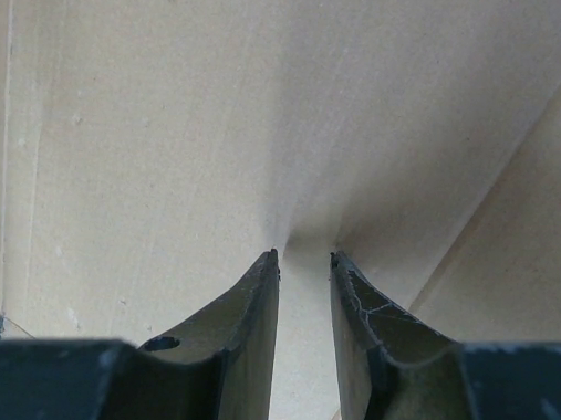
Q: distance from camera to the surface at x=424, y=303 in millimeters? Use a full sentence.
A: The z-distance from the camera to the surface at x=424, y=303 is 140 millimetres.
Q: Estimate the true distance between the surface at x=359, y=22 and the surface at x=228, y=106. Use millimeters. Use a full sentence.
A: The surface at x=228, y=106 lies at a distance from the surface at x=359, y=22 of about 49 millimetres.
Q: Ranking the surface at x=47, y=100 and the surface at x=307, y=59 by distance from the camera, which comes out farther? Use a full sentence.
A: In terms of distance to the camera, between the surface at x=47, y=100 and the surface at x=307, y=59 the larger belongs to the surface at x=47, y=100.
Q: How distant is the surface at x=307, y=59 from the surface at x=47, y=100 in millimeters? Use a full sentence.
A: The estimated distance from the surface at x=307, y=59 to the surface at x=47, y=100 is 112 millimetres.
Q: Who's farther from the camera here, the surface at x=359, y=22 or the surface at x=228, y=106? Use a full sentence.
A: Comparing the surface at x=228, y=106 and the surface at x=359, y=22, the more distant object is the surface at x=228, y=106.
